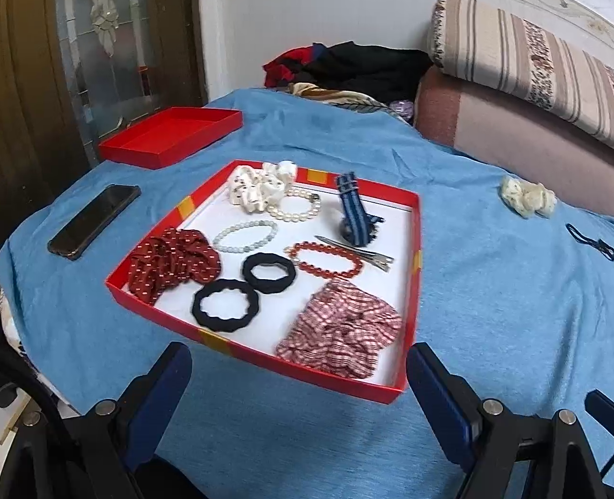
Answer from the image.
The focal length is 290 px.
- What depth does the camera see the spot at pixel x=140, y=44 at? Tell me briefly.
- About 70.5 cm from the camera.
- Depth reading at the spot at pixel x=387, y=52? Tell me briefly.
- It's about 70.0 cm away.
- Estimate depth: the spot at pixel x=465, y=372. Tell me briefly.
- It's roughly 20.6 cm from the lens.
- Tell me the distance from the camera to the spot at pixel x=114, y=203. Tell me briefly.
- Approximately 36.3 cm.
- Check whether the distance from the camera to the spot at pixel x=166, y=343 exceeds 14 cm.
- Yes
